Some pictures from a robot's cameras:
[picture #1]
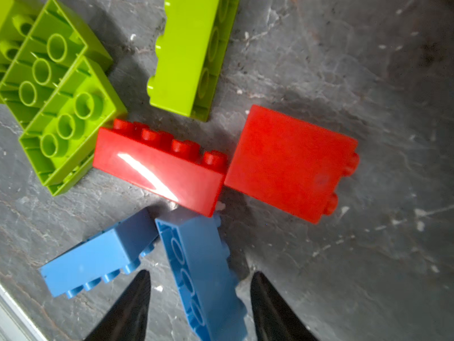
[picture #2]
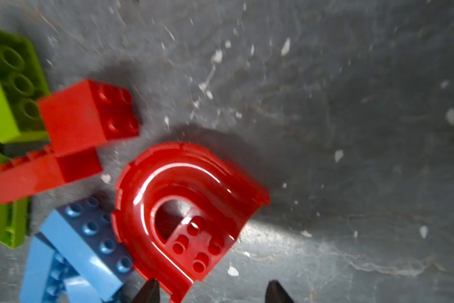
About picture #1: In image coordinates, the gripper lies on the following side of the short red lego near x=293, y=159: left.
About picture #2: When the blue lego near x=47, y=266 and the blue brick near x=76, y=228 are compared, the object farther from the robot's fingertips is the blue lego.
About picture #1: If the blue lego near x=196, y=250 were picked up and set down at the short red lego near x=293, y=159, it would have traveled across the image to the right.
